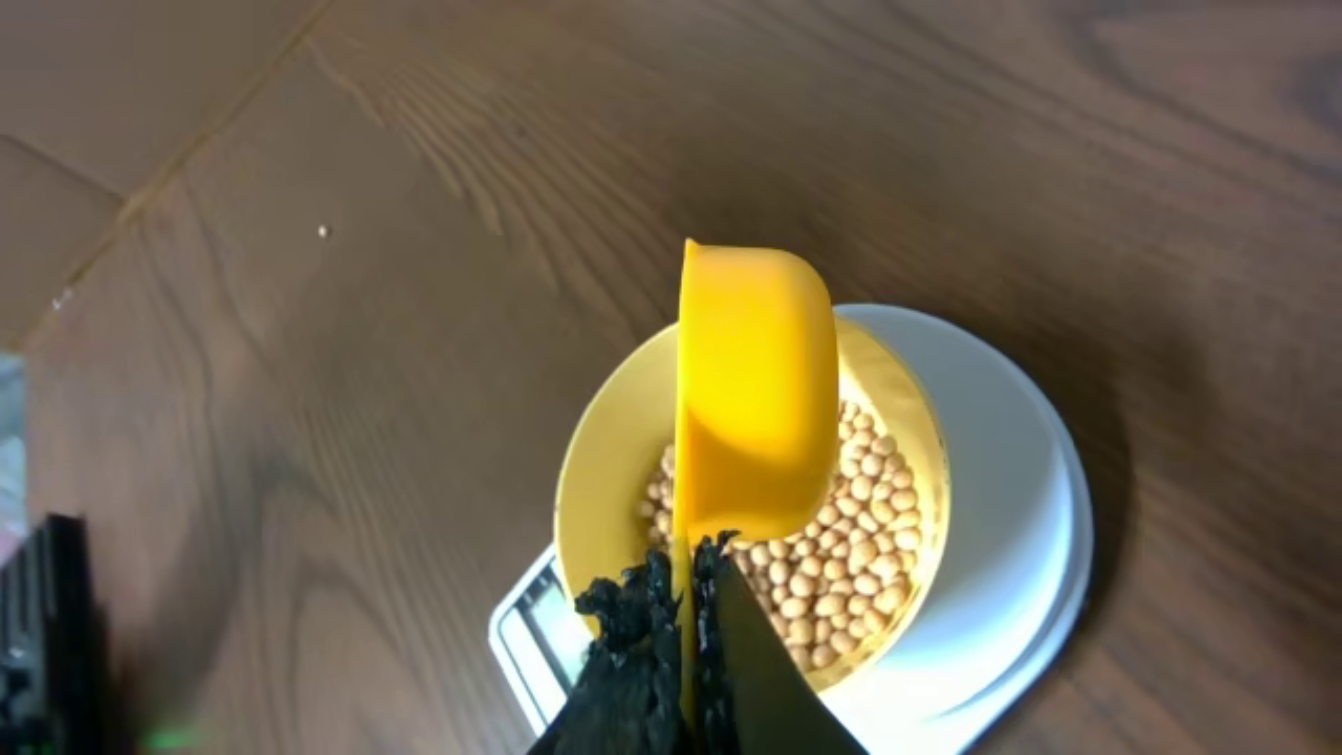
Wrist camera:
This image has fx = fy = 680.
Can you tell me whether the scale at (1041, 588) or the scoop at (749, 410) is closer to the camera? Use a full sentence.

Of the scale at (1041, 588) and the scoop at (749, 410), the camera is closer to the scoop.

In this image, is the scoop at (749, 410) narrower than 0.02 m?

no

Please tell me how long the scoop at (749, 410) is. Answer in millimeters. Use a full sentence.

The object referred to as the scoop at (749, 410) is roughly 61 mm long.

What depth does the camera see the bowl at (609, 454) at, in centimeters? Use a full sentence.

The bowl at (609, 454) appears at a camera distance of 23.4 cm.

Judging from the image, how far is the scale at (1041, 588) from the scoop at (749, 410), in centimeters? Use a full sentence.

The estimated distance from the scoop at (749, 410) to the scale at (1041, 588) is 11.9 cm.

